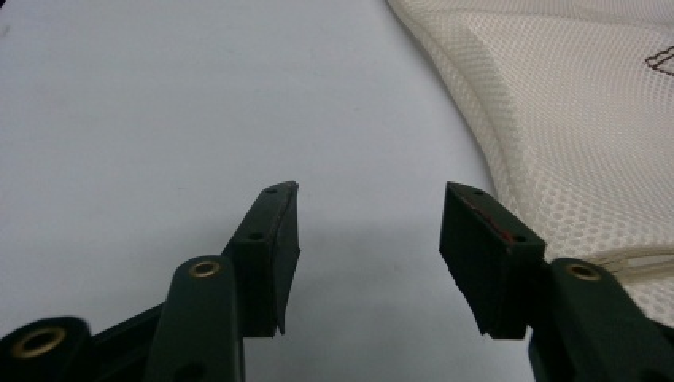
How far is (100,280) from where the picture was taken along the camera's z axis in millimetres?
108

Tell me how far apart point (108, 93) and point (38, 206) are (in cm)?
6.3

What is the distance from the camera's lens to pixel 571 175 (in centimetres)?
15.7

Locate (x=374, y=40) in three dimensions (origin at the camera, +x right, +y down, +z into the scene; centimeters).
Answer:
(2.4, -9.7, 22.1)

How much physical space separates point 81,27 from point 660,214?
300 mm

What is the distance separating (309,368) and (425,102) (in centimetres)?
14.6

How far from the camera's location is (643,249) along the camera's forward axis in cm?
12.8

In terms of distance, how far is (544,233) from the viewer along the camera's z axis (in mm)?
133

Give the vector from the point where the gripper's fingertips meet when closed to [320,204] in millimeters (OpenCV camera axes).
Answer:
(-16, -2, 25)

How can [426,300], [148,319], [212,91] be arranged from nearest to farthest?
[148,319] → [426,300] → [212,91]

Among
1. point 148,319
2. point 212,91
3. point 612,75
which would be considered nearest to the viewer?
point 148,319

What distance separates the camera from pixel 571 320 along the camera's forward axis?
5.7 centimetres

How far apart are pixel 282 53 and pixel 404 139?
0.089 meters

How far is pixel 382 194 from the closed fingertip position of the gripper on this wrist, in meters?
0.035

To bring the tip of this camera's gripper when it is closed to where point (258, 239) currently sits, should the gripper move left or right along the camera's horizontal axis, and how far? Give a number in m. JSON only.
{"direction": "left", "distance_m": 0.026}

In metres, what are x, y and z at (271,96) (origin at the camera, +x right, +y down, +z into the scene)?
(-0.033, -0.048, 0.174)

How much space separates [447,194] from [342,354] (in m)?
0.058

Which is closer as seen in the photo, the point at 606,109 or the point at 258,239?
the point at 258,239

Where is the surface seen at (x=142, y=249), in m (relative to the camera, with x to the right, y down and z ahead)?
(-0.066, 0.020, 0.117)

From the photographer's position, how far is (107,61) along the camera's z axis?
0.172 metres

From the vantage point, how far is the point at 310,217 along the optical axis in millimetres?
134

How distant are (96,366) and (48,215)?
3.49 inches

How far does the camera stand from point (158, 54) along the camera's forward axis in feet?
0.594

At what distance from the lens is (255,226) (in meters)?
0.076

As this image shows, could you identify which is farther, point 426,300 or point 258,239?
point 426,300

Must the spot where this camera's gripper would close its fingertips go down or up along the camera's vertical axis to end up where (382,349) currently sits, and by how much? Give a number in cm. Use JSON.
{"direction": "down", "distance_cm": 4.2}

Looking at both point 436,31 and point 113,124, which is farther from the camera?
point 436,31
